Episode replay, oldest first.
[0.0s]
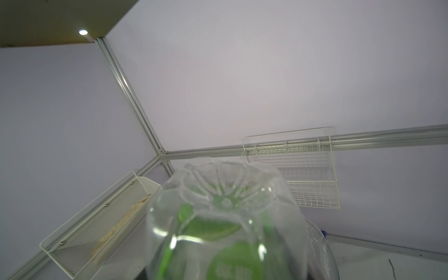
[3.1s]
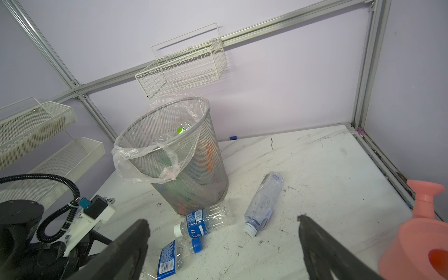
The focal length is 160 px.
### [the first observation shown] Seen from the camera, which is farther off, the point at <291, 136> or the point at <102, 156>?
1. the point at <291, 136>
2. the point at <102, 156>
2

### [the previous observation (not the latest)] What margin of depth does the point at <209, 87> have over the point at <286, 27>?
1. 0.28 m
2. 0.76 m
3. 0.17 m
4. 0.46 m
3

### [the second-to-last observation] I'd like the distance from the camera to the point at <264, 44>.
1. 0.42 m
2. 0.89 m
1

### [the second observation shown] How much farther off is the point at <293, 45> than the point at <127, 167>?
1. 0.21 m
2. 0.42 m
1

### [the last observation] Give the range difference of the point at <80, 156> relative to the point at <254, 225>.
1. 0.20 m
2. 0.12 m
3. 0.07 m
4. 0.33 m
4

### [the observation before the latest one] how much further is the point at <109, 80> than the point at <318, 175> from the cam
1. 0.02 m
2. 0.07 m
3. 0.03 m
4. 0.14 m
4

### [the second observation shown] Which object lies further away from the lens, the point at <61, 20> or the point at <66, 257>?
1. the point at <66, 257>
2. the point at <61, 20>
2

